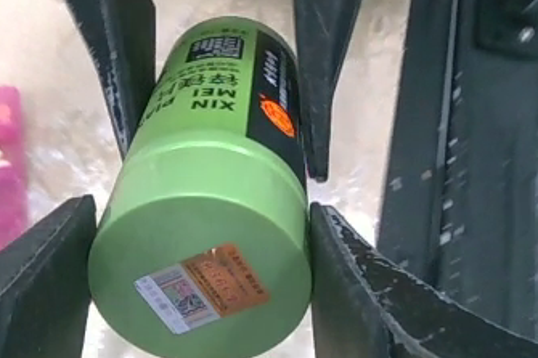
[request] In this image, is the green pill bottle at pixel 199,273 less than 0.8cm from the tips of the fingers?
[reply] No
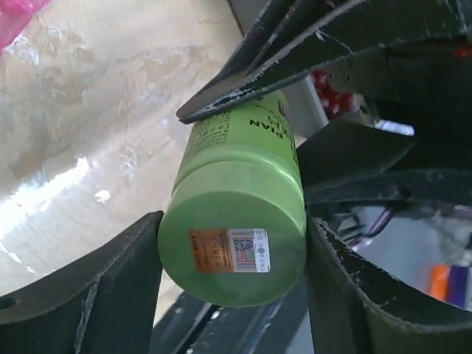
[request] In this image, is the green pill bottle at pixel 231,230 less than 4.8cm from the tips of the fingers?
[reply] Yes
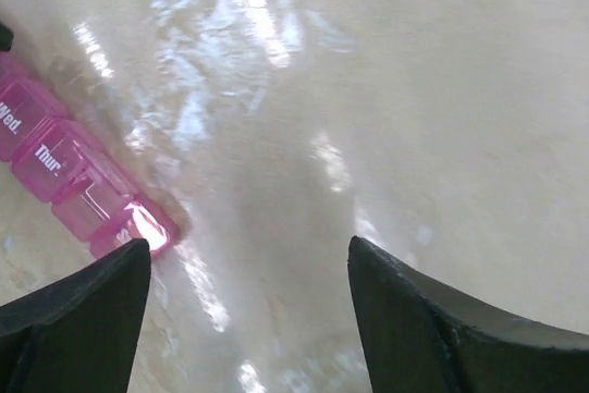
[request] In this image, is the pink pill organiser at pixel 21,123 less than 8.2cm from the tips of the fingers?
[reply] No
